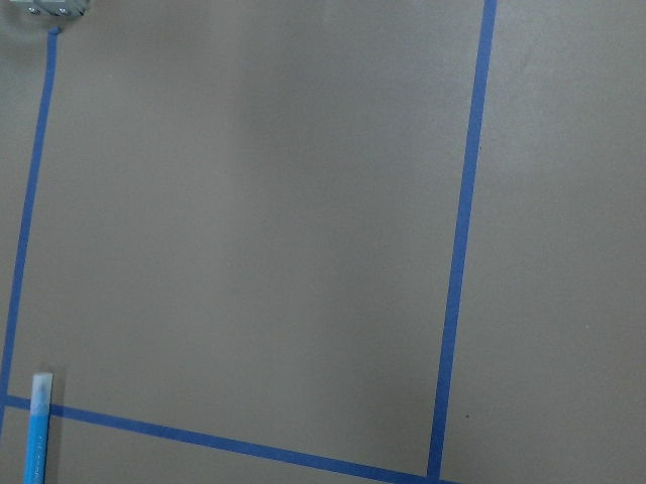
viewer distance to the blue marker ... 41.5 centimeters
